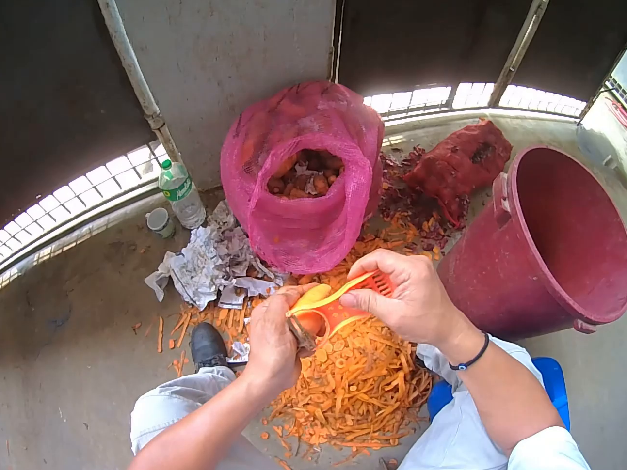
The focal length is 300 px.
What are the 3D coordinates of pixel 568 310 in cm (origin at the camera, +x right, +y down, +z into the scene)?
(44.9, 12.5, 37.1)

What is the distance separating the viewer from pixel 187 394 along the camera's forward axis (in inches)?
14.97

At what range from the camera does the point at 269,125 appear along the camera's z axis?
720mm

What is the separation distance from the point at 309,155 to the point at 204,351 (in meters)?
0.63

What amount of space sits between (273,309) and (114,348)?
88.8 cm

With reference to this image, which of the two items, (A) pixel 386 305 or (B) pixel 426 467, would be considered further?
(B) pixel 426 467

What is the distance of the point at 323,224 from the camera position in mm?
750

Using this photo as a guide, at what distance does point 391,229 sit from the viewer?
3.339 feet

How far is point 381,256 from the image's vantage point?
11.34 inches

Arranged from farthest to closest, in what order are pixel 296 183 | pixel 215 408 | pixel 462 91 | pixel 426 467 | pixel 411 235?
pixel 462 91 → pixel 411 235 → pixel 296 183 → pixel 426 467 → pixel 215 408

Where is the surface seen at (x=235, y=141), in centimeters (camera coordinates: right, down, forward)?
(-19.6, -23.2, 69.9)

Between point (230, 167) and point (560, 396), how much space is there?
1002mm

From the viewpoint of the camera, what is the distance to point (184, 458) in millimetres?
231

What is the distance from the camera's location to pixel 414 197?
1088mm

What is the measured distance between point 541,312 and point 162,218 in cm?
110.6

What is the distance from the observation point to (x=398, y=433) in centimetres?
71.2

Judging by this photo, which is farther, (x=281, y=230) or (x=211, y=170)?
(x=211, y=170)

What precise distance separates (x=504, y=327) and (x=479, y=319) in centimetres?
8.5

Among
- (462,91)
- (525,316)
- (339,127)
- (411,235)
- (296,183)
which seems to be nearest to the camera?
(525,316)

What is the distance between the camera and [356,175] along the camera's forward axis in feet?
2.09

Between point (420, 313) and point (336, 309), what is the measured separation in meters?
0.09

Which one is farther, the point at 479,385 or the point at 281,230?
the point at 281,230

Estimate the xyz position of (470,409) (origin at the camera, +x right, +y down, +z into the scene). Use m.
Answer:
(0.229, 0.257, 0.341)
